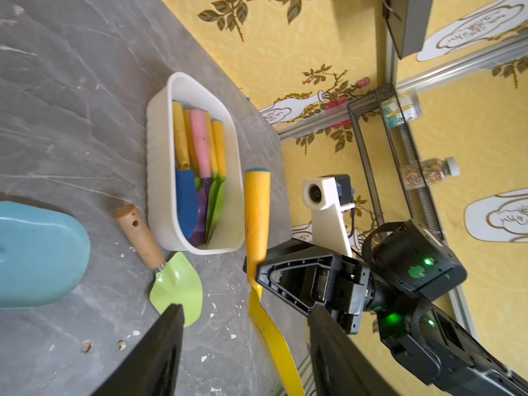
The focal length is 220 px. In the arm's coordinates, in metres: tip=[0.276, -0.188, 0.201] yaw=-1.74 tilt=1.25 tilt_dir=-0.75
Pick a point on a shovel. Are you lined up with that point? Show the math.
Shovel: pixel (14, 257)
Spot straight below the gripper: (44, 311)
Error right in the image ≈ -0.034 m
Error up in the image ≈ 0.037 m
Image right, in the arm's axes = (cos(yaw), sin(yaw)) = (cos(-1.74), sin(-1.74)) = (-0.168, -0.986)
Image up, in the arm's axes = (-sin(yaw), cos(yaw)) = (0.986, -0.168)
Move = error right × image right + error up × image up = -0.034 × (-0.168, -0.986) + 0.037 × (0.986, -0.168) = (0.042, 0.027) m
Target = tip + move = (0.276, -0.188) + (0.042, 0.027) = (0.318, -0.161) m
Distance to move = √(0.042² + 0.027²) = 0.050 m
Lined up (within 0.02 m)? 0.050 ≥ 0.02, so no
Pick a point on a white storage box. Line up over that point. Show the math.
White storage box: pixel (181, 89)
Spot straight below the gripper: (44, 311)
Error right in the image ≈ 0.070 m
Error up in the image ≈ 0.289 m
Image right, in the arm's axes = (cos(yaw), sin(yaw)) = (cos(-1.74), sin(-1.74)) = (-0.168, -0.986)
Image up, in the arm's axes = (-sin(yaw), cos(yaw)) = (0.986, -0.168)
Move = error right × image right + error up × image up = 0.070 × (-0.168, -0.986) + 0.289 × (0.986, -0.168) = (0.273, -0.118) m
Target = tip + move = (0.276, -0.188) + (0.273, -0.118) = (0.549, -0.306) m
Distance to move = √(0.273² + (-0.118)²) = 0.297 m
Lined up before the move (within 0.02 m)? 0.297 ≥ 0.02, so no
